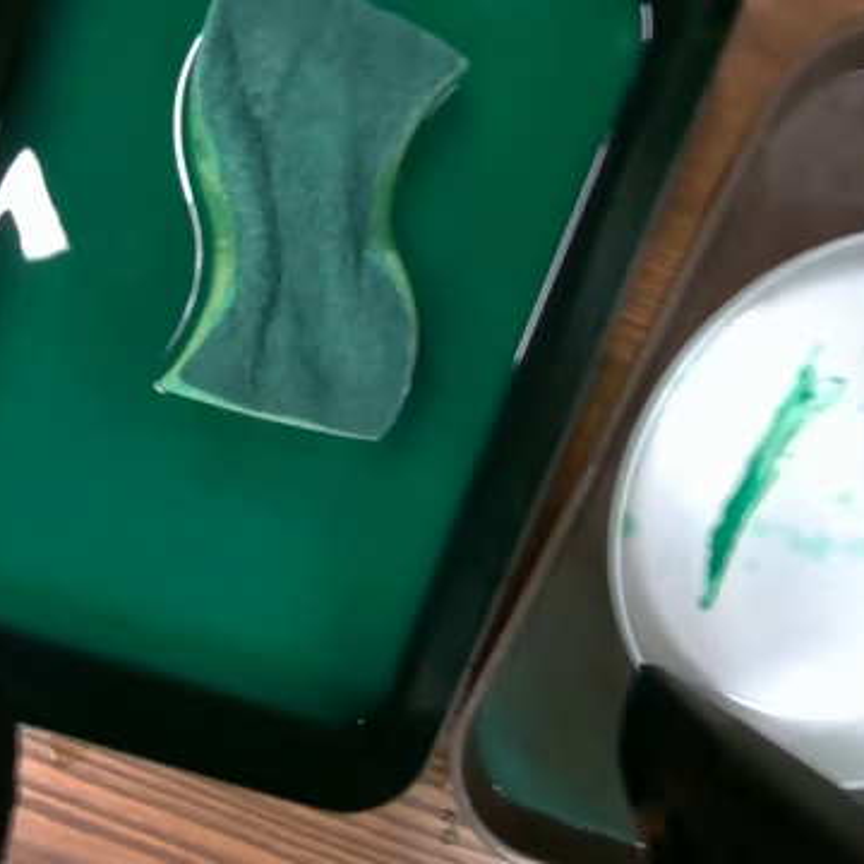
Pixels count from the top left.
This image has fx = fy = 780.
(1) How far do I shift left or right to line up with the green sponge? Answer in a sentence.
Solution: The left/right gap between the gripper fingers and the green sponge measures 0.1 cm right.
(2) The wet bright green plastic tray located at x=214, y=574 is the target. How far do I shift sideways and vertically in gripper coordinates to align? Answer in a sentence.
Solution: To center the wet bright green plastic tray located at x=214, y=574 on the tool axis, the gripper moves 3.4 cm left and 7.9 cm down.
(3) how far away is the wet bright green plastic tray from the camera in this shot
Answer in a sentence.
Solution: Along the camera's viewing axis, the wet bright green plastic tray is 25.2 cm out.
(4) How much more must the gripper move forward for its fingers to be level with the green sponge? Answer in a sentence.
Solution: Ignoring sideways offset, the green sponge is ahead of the fingertips along the approach axis by 15.0 cm.
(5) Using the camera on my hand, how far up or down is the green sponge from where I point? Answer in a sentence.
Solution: In the wrist view, the vertical jog that puts the tool tip in line with the green sponge is 6.7 cm up.
